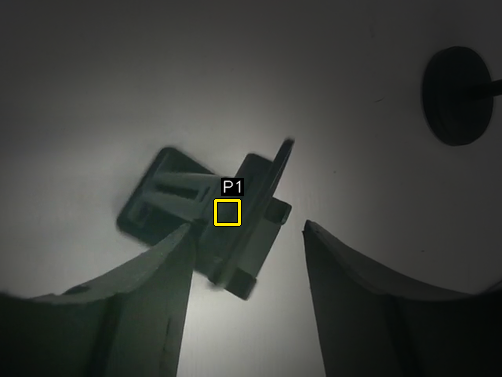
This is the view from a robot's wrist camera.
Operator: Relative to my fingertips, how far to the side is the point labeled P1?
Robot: 1.0 centimeters left
